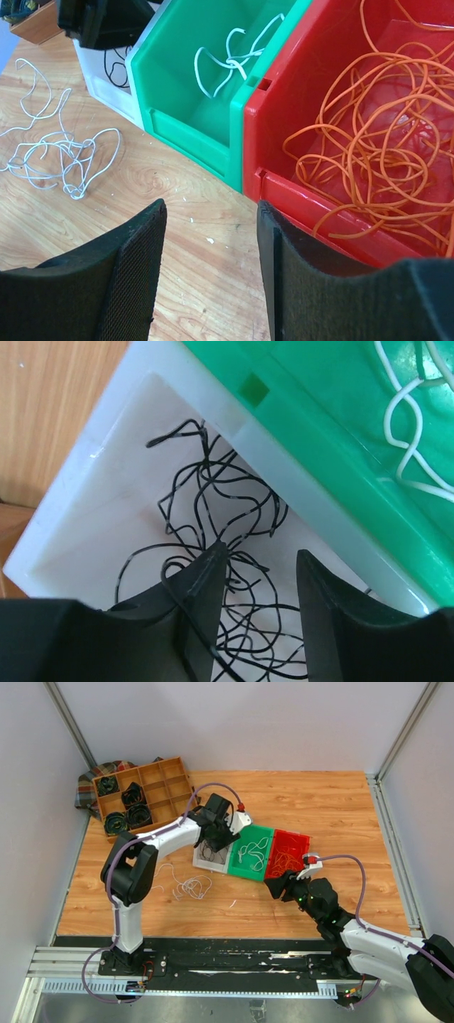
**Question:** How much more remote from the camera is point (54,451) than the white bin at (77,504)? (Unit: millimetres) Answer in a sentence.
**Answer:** The distance from the camera to point (54,451) minus the distance to the white bin at (77,504) comes out to 92 millimeters.

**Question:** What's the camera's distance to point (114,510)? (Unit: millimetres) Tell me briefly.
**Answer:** The distance between the lens and point (114,510) is 139 millimeters.

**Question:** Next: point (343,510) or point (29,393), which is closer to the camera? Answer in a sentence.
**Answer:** When point (343,510) and point (29,393) are compared by distance to the camera, the closer is point (343,510).

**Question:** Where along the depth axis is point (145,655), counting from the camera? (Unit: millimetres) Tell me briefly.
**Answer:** Point (145,655) appears at a camera distance of 56 millimeters.

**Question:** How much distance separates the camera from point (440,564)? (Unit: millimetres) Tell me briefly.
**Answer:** The depth of point (440,564) is 74 millimeters.

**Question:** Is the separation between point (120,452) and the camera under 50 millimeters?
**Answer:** no

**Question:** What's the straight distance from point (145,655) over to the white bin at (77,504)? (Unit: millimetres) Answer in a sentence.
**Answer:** The white bin at (77,504) lies at a distance from point (145,655) of about 80 millimeters.

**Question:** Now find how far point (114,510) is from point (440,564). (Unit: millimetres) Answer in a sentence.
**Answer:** A string stretched from point (440,564) to point (114,510) would measure 124 millimeters.

